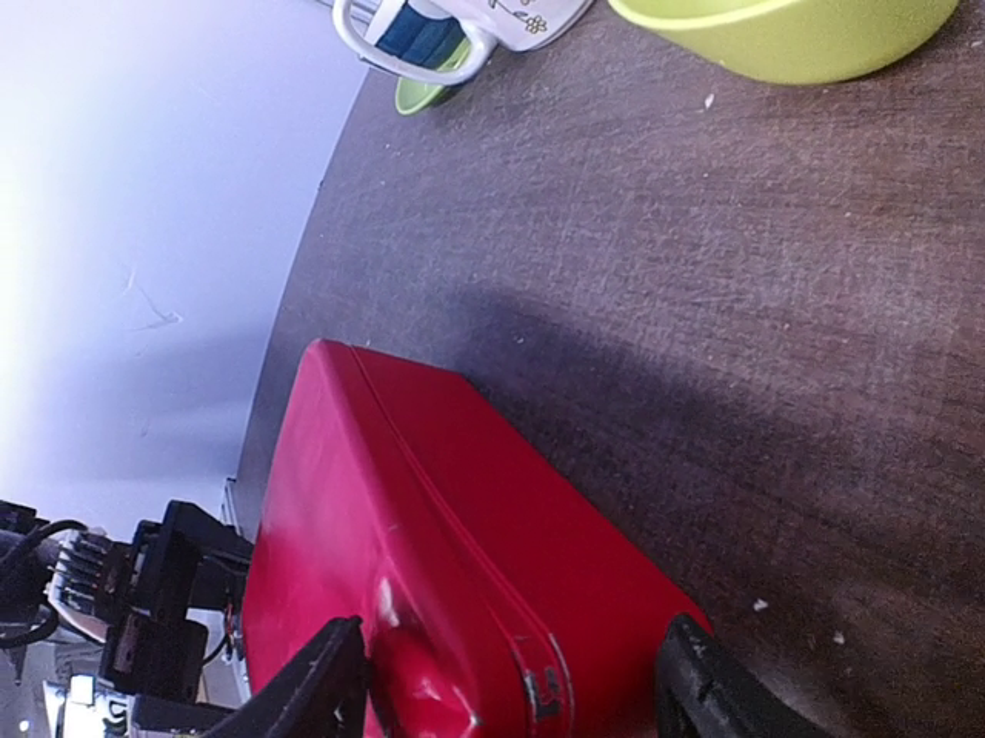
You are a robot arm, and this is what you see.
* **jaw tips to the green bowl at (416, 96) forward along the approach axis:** 34 centimeters
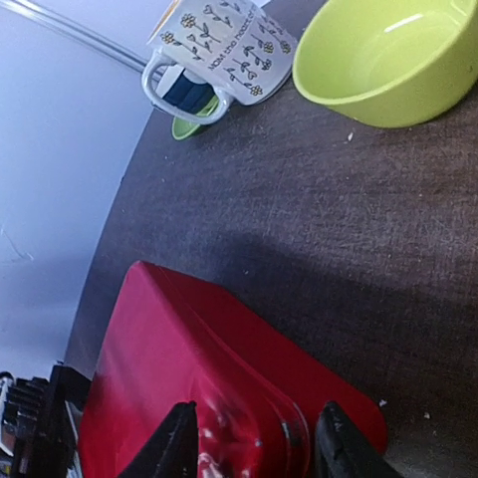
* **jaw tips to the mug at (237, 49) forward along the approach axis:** 23 centimeters
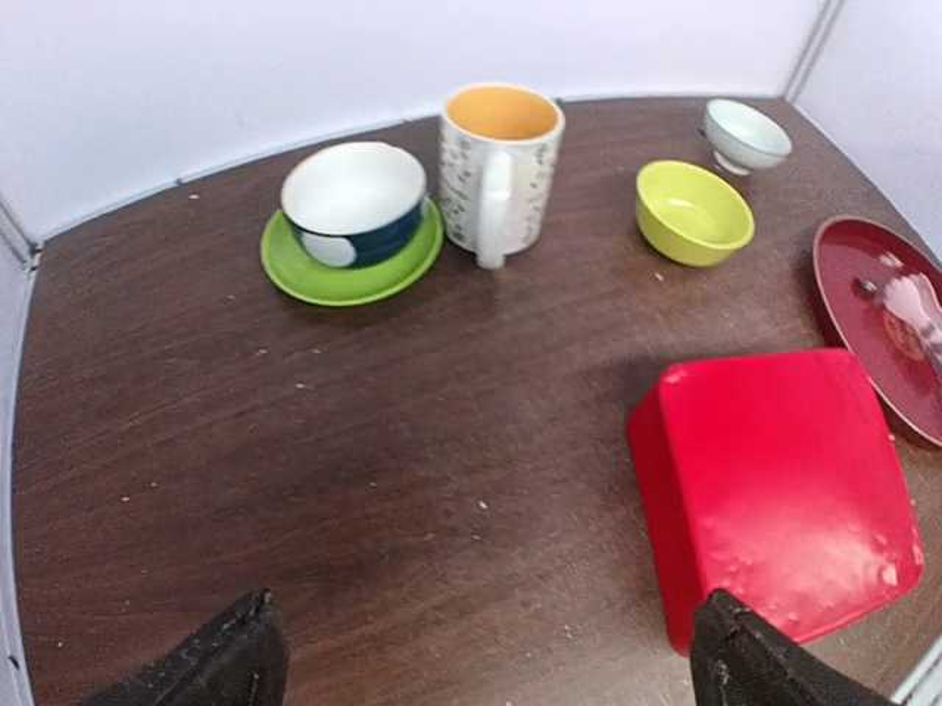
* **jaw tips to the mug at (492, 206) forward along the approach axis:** 26 centimeters
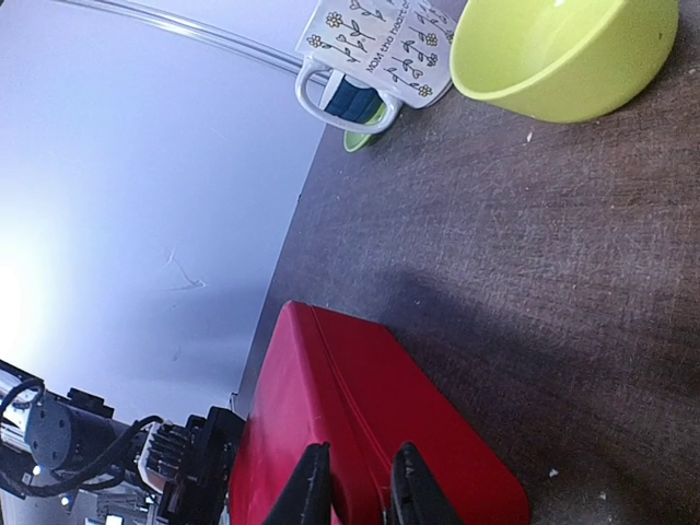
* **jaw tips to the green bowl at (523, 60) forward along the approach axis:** 12 centimeters
